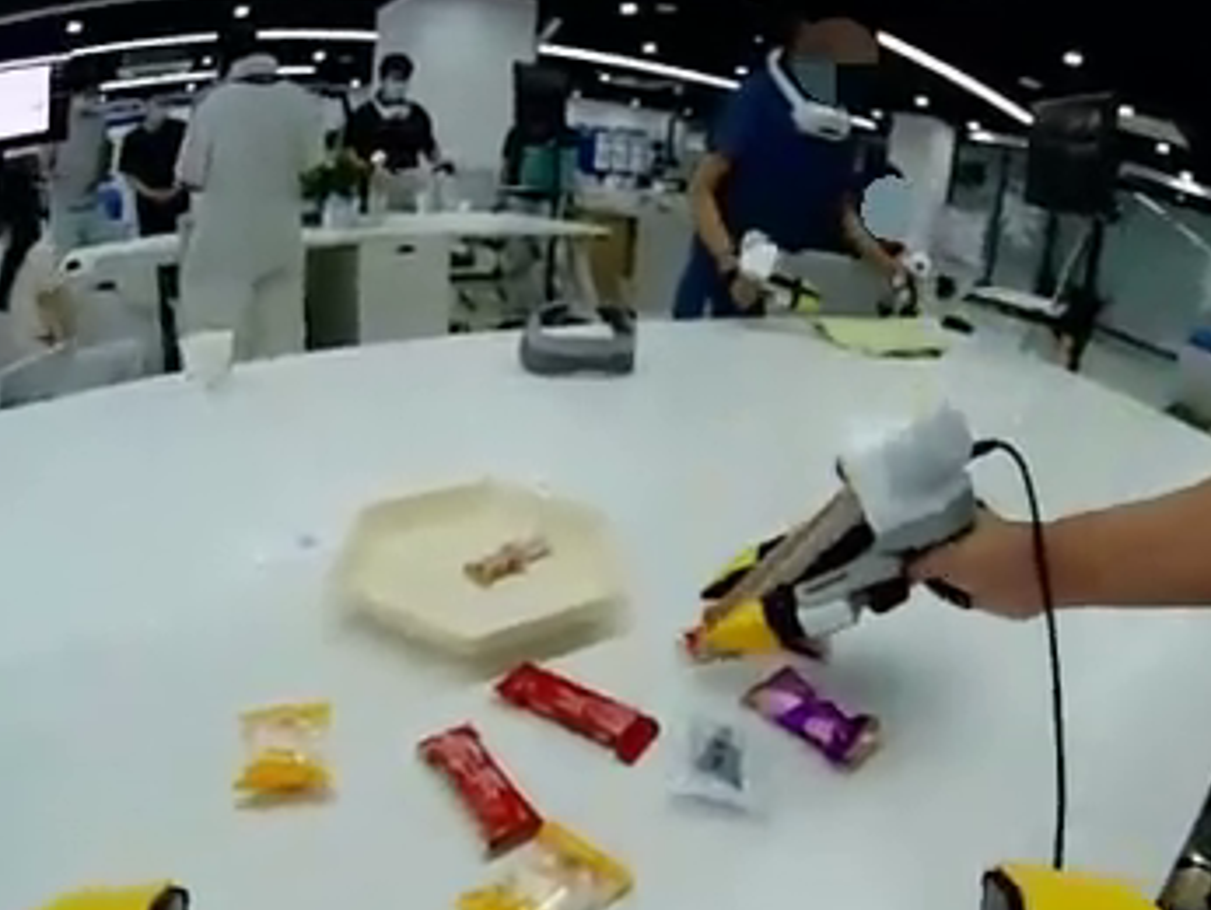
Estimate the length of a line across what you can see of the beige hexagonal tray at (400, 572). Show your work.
Real span ≈ 20.4 cm
Edges: (343, 599), (615, 550)
Span in pixels = √((615 − 343)² + (599 − 550)²) = 276 px
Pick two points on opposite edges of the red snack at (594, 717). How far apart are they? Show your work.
Real span ≈ 9.5 cm
Edges: (507, 673), (648, 744)
Span in pixels = √((648 − 507)² + (744 − 673)²) = 158 px
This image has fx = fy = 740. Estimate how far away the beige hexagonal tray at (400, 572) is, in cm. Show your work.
Depth = focal length × real span ÷ span in pixels = 740 × 20.4 ÷ 276 = 54.7 cm
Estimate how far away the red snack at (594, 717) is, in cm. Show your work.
Depth = focal length × real span ÷ span in pixels = 740 × 9.5 ÷ 158 = 44.5 cm
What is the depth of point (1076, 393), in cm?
138.1
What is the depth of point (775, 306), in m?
1.59
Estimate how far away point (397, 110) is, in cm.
364.6
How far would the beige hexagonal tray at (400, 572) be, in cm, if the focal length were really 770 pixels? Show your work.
Depth = focal length × real span ÷ span in pixels = 770 × 20.4 ÷ 276 = 56.9 cm
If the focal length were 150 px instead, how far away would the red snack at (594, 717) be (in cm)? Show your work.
Depth = focal length × real span ÷ span in pixels = 150 × 9.5 ÷ 158 = 9.0 cm
